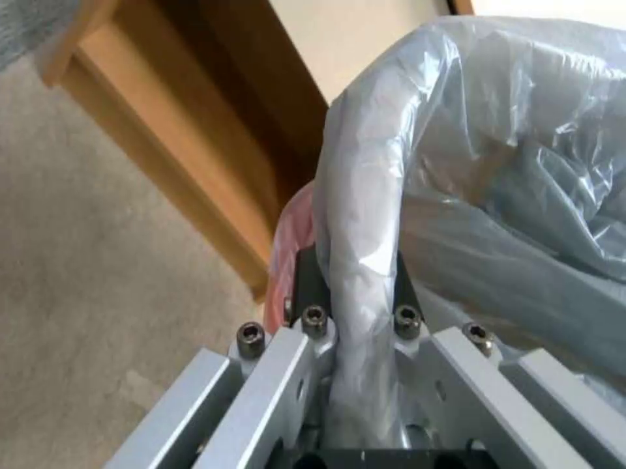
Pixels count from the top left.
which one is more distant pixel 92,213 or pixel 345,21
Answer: Pixel 92,213.
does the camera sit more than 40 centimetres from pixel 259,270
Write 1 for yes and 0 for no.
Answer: 1
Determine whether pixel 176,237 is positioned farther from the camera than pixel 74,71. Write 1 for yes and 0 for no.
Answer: 1
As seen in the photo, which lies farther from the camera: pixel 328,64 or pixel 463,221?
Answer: Pixel 328,64.
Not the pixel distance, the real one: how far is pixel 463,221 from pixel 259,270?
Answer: 43.7 centimetres.
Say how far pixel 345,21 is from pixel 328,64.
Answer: 3.9 centimetres.
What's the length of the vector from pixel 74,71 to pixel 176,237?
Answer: 19.9 centimetres.
